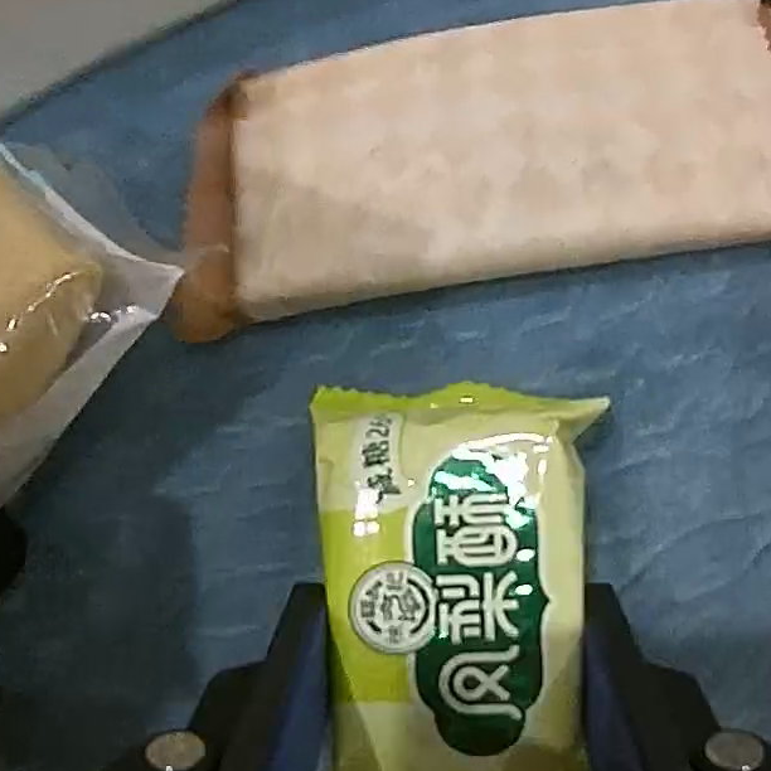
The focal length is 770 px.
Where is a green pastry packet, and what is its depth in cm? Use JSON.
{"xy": [445, 494], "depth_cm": 11.0}
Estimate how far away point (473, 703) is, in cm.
10.3
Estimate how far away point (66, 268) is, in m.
0.127
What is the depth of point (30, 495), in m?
0.154
